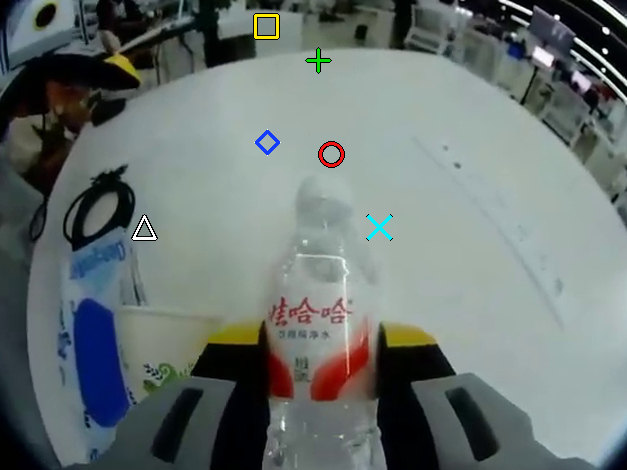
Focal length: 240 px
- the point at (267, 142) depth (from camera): 25.8 centimetres
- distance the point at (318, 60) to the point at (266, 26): 144.5 centimetres
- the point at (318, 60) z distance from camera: 45.1 centimetres
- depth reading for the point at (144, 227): 19.0 centimetres
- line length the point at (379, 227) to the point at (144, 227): 21.9 centimetres
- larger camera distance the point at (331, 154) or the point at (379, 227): the point at (331, 154)
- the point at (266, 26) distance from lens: 125.8 centimetres
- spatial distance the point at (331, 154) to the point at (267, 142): 7.6 centimetres
